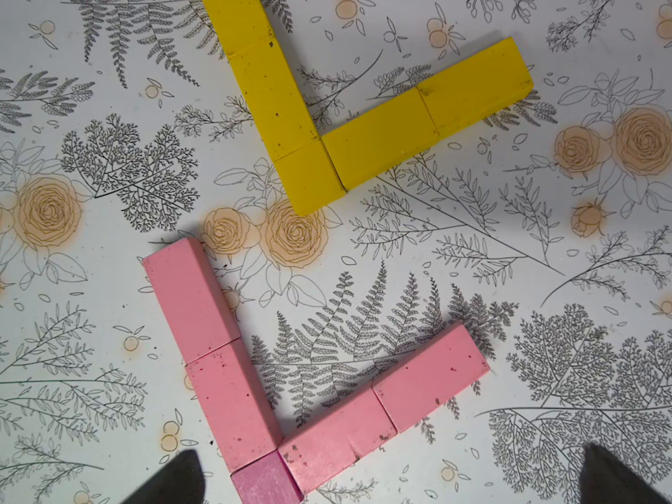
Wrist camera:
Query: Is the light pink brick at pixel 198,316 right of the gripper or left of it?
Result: left
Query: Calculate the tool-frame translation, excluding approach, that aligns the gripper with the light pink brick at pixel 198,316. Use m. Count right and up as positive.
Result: (-0.107, -0.038)
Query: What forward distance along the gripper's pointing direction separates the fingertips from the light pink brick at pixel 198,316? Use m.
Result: 0.113
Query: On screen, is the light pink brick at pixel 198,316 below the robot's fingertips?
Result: no
